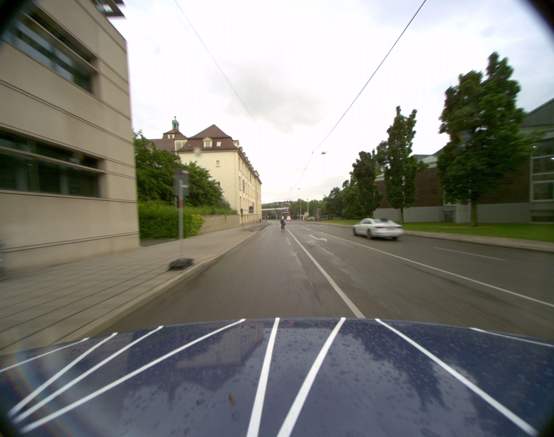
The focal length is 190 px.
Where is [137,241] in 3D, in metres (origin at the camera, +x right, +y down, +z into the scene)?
(-7.35, 1.09, 10.15)

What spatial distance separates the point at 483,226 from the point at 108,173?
29.9m

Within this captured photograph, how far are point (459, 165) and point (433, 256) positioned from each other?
14.4 metres

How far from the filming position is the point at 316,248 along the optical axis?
34.5 feet

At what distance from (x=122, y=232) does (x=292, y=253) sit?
8.14m

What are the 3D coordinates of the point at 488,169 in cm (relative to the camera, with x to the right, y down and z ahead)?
(1921, -465, 1774)

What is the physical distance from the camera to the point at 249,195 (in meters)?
57.2

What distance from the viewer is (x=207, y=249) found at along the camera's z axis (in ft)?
36.4

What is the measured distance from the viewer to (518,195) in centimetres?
2023

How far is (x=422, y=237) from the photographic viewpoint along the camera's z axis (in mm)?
14913

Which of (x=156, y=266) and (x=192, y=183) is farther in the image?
(x=192, y=183)

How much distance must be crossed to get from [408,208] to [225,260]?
93.4ft

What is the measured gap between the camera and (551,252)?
8.06m

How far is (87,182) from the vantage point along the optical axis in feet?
26.9

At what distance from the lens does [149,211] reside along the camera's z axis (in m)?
16.2

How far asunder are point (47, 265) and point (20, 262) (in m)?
0.70

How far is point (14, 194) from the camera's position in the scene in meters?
5.88

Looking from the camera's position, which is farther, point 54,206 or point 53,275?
point 54,206

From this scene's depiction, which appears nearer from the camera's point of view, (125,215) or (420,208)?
(125,215)

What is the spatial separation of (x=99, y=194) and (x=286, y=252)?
28.4 feet

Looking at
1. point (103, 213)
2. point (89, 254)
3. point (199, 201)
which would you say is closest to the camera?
point (89, 254)

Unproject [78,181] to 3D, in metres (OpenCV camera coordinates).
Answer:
(-7.99, -1.55, 7.81)

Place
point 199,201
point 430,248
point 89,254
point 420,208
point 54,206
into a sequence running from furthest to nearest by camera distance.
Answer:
point 420,208, point 199,201, point 430,248, point 89,254, point 54,206
